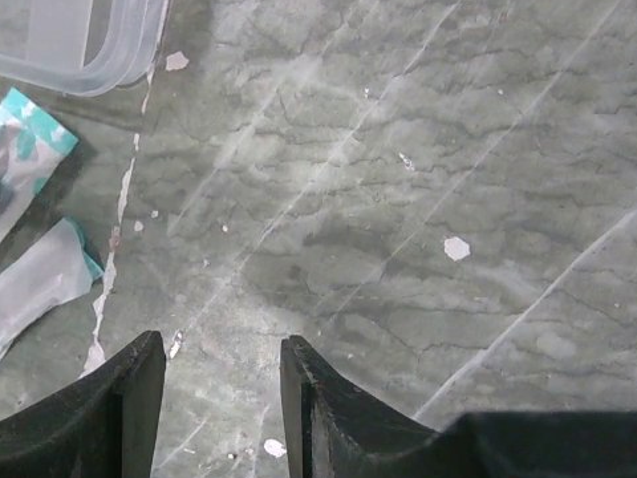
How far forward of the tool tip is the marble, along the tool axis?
Approximately 2.3in.

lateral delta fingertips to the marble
1.5in right.

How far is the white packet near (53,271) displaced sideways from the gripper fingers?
2.8in left.

